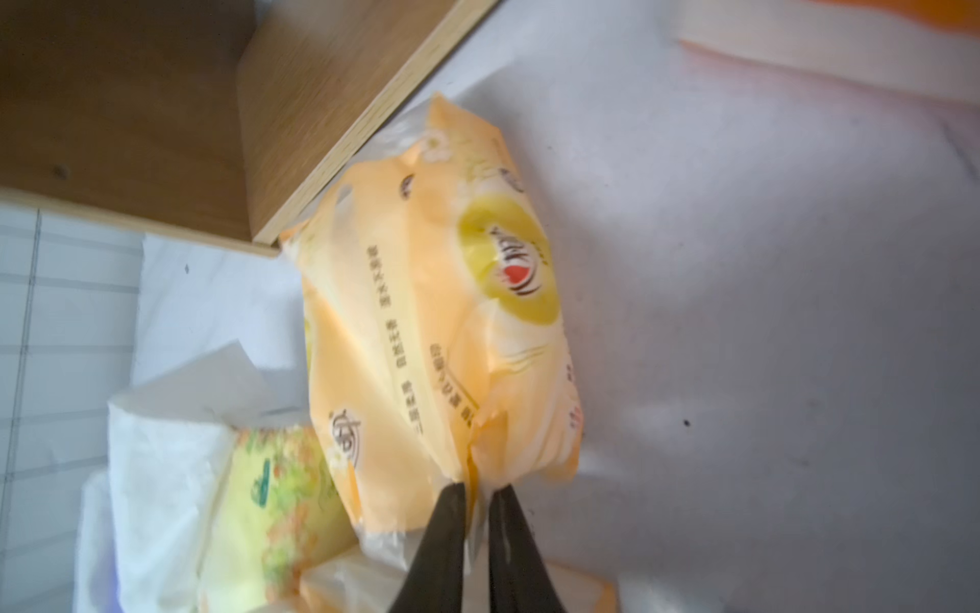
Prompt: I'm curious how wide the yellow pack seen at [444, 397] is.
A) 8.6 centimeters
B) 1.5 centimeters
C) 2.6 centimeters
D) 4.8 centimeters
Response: A

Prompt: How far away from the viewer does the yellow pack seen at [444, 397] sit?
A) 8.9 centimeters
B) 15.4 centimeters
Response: A

